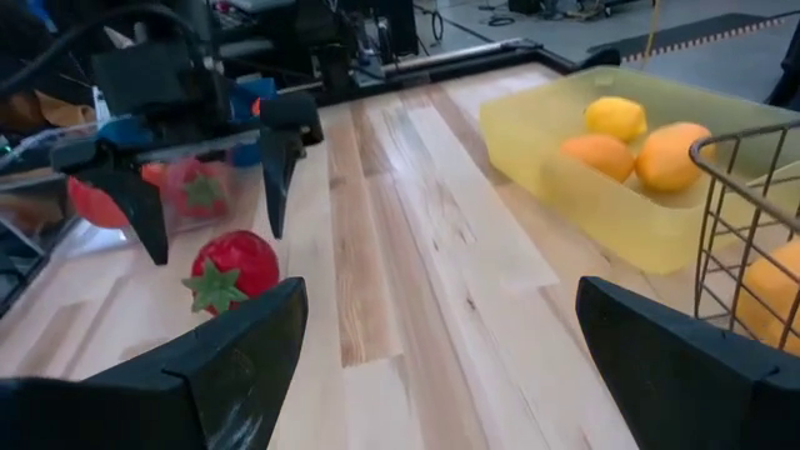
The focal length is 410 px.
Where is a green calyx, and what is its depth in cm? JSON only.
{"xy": [215, 289], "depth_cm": 29.5}
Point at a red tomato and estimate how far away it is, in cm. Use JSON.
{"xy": [98, 210], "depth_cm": 41.7}
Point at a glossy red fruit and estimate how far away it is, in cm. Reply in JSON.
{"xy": [234, 266], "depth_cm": 29.7}
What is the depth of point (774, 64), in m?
2.65
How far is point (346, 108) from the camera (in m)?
0.71
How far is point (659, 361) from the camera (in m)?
0.08
